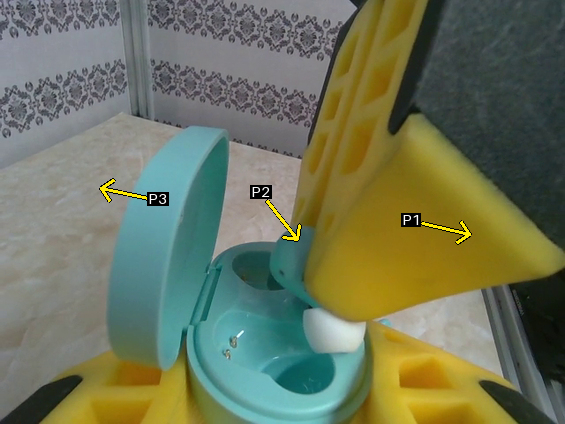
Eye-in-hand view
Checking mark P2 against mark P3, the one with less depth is mark P2.
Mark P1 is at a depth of 51 millimetres.
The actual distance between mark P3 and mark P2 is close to 517 millimetres.
